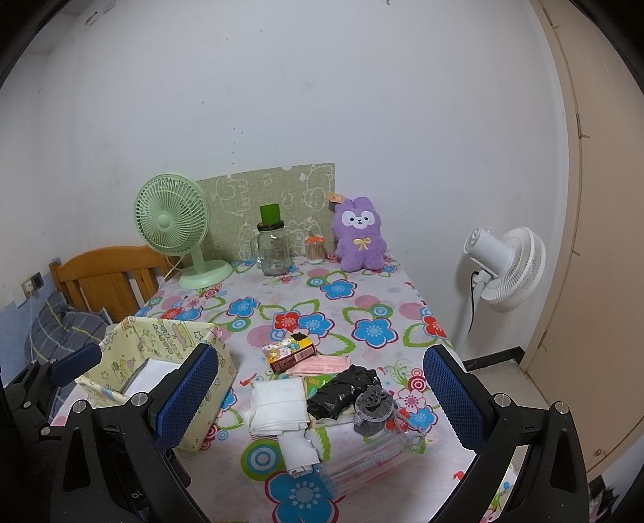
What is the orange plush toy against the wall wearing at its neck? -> The plush toy is purple rather than orange, and it has a yellow bow at its neck.
depth check: the pink slip at x=322, y=365 beyond the crumpled black bag at x=340, y=396? Yes or no? -> yes
Tell me how far into the scene the spot at x=372, y=410 sits, measured from the camera. (Unit: mm) -> 225 millimeters
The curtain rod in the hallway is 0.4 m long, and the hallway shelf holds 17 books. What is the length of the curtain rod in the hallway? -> The curtain rod in the hallway is 0.4 m long.
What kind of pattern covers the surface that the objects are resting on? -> The surface has a colourful floral pattern.
Say the depth of point x=209, y=303. (Unit: mm) -> 551 millimeters
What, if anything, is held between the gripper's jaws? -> The gripper isn't holding anything.
The worktop at x=362, y=314 closer than 610 millimeters to the lens? Yes or no? -> yes
